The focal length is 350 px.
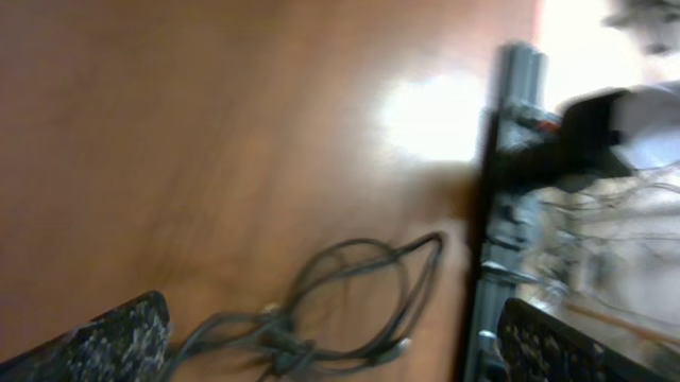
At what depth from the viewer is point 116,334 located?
0.231 feet

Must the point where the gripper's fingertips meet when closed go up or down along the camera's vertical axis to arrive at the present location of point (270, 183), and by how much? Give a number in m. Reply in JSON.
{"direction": "up", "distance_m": 0.044}

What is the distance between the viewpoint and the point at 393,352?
39.0 cm

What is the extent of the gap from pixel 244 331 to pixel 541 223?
0.39m

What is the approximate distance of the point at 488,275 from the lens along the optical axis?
419 mm

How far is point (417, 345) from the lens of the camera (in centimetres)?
40.2

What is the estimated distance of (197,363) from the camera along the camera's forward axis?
0.34 m

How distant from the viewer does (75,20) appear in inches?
14.09

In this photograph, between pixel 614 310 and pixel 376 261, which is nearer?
pixel 376 261

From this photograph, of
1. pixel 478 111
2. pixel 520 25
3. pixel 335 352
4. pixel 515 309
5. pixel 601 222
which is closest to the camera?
pixel 515 309

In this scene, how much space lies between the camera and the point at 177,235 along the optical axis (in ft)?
1.15

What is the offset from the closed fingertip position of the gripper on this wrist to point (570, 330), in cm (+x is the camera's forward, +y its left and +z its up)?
(-2.1, -5.1, 0.4)

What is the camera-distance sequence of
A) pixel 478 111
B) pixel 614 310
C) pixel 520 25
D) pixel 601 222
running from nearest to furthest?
pixel 478 111 → pixel 520 25 → pixel 614 310 → pixel 601 222

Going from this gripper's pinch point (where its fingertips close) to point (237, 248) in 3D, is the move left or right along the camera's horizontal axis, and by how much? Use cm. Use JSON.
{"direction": "left", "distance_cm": 10.8}

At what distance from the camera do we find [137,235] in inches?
13.39

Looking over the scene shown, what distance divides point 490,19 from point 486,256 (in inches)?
14.22

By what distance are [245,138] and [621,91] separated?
373 millimetres

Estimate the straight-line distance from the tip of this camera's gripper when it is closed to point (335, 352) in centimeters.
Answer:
31.3

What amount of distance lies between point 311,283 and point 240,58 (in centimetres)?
27.1

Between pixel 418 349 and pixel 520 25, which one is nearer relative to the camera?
pixel 418 349

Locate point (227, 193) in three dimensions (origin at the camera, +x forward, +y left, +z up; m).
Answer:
(0.371, 0.122, -0.002)

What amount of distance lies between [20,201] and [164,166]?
0.414 ft

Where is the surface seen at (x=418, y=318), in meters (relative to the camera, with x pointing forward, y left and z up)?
(0.408, -0.091, -0.151)

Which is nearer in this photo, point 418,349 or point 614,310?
point 418,349

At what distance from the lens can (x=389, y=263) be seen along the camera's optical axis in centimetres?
41.0

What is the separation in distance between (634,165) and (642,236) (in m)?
1.50

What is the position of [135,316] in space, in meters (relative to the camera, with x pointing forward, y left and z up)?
(0.077, 0.046, -0.028)
